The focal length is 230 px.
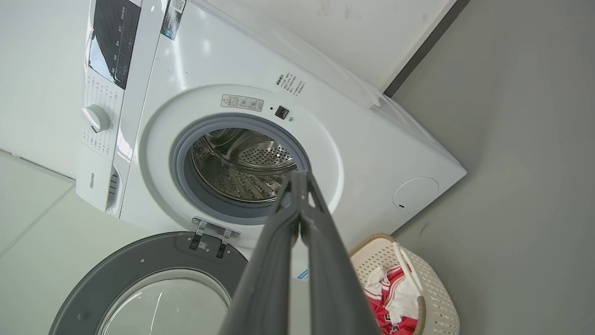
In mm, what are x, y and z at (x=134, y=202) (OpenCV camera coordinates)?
(-417, 98, 589)

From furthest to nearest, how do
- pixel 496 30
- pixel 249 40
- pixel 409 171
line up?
pixel 496 30 > pixel 409 171 > pixel 249 40

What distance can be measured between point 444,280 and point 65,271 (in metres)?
1.488

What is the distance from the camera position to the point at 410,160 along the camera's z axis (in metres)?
0.514

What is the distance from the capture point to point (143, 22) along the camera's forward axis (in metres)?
0.364

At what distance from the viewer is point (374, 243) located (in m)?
0.567

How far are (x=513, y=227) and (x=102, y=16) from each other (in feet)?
2.778

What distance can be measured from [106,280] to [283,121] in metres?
0.531

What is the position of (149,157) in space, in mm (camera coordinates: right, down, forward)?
(-338, -15, 532)

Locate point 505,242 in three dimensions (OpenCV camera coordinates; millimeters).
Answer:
(419, 156, 441)

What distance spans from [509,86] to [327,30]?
61.7cm

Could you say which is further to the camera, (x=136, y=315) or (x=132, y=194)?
(x=132, y=194)

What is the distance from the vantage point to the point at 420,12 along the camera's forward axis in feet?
2.775

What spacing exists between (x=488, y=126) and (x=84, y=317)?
3.389ft

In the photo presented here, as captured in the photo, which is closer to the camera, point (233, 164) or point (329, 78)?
point (329, 78)

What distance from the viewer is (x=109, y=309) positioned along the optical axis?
48.0 centimetres

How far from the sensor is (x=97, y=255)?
1110 millimetres

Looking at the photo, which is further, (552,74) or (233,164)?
(233,164)

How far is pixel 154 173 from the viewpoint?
0.562m

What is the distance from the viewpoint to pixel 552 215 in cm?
39.4

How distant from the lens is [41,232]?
1.041 meters

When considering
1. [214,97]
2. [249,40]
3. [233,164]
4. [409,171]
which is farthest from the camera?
[233,164]

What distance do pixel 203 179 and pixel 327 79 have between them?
0.443 meters
